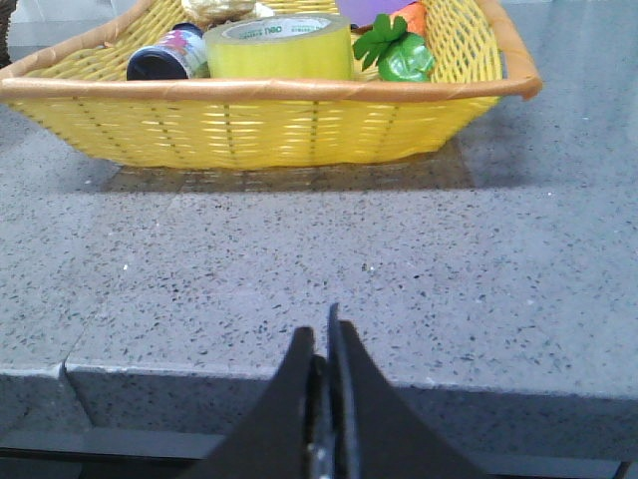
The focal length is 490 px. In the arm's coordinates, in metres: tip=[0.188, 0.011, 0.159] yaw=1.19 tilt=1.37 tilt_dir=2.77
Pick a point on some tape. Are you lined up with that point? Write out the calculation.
Tape: pixel (300, 45)
Going straight down, the gripper lands: below the image
Offset right in the image ≈ -0.012 m
Offset up in the image ≈ 0.263 m
Image right, in the arm's axes = (cos(yaw), sin(yaw)) = (cos(1.19), sin(1.19)) = (0.372, 0.928)
Image up, in the arm's axes = (-sin(yaw), cos(yaw)) = (-0.928, 0.372)
Move = offset right · image right + offset up · image up = -0.012 · (0.372, 0.928) + 0.263 · (-0.928, 0.372) = (-0.249, 0.087) m
Goal = tip + move = (0.188, 0.011) + (-0.249, 0.087) = (-0.061, 0.098) m
Length of the move = √((-0.249)² + 0.087²) = 0.264 m
Lined up (within 0.02 m)? 0.264 ≥ 0.02, so no
